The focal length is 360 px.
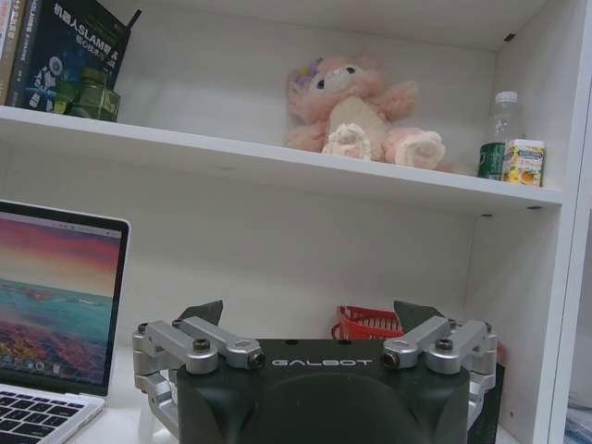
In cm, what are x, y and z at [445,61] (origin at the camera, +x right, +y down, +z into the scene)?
(31.4, -33.4, 73.4)

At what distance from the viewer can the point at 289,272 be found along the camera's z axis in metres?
0.72

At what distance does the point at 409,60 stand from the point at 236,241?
51.0 cm

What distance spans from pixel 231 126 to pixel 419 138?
0.38 meters

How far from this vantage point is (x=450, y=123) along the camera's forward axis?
0.73 m

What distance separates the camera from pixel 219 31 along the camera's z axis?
2.451 ft

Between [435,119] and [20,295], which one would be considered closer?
[20,295]

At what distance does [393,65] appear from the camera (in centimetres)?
73.5

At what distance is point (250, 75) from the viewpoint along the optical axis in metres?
0.74

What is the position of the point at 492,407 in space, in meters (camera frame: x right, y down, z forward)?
(0.248, 0.226, 0.443)

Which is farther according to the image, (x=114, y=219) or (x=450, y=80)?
(x=450, y=80)

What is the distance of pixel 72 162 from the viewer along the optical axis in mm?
739

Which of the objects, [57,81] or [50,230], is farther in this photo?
[57,81]

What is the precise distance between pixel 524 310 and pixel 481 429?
0.18 m

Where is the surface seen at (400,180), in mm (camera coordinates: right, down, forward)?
(149, -60, 498)

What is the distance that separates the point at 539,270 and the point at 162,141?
553 millimetres

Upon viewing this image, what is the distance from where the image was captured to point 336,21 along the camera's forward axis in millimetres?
714

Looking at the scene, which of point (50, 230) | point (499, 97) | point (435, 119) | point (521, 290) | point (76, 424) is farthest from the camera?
point (435, 119)

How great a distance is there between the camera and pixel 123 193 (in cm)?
73.4

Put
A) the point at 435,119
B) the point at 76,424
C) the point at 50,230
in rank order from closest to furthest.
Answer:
the point at 76,424 → the point at 50,230 → the point at 435,119

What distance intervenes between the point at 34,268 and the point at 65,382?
0.13 meters

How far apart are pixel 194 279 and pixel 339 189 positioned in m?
0.34

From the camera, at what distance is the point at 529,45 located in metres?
0.62
